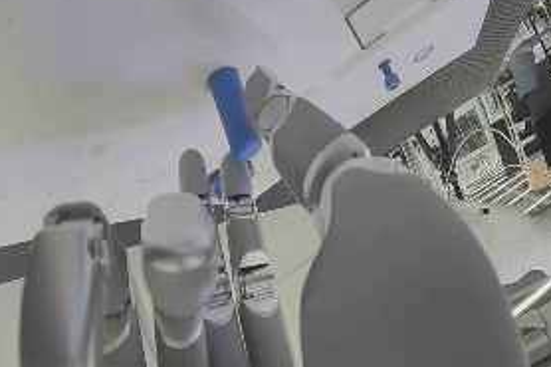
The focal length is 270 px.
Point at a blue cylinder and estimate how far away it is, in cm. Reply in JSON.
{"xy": [224, 84], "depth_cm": 12.8}
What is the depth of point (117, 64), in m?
0.095
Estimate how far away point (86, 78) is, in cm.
8.9
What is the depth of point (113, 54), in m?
0.090
